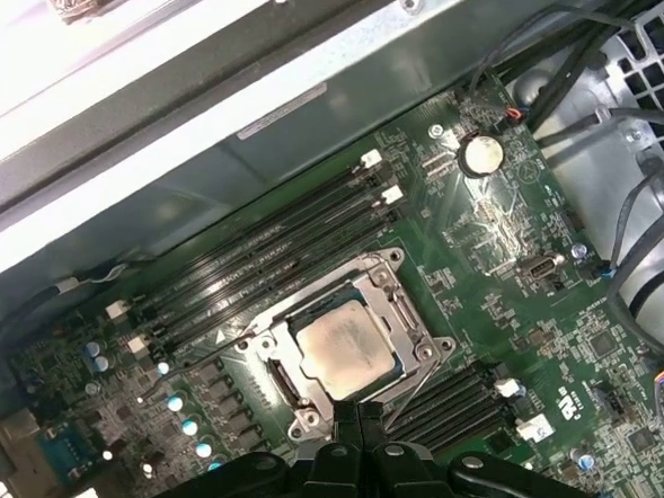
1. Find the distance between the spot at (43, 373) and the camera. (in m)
approximately 0.237 m
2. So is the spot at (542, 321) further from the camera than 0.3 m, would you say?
no
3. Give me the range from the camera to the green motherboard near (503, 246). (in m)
approximately 0.240 m
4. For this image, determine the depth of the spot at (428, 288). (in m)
approximately 0.240 m
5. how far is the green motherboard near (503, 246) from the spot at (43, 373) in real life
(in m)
approximately 0.256 m
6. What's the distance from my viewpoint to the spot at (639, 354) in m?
approximately 0.243 m
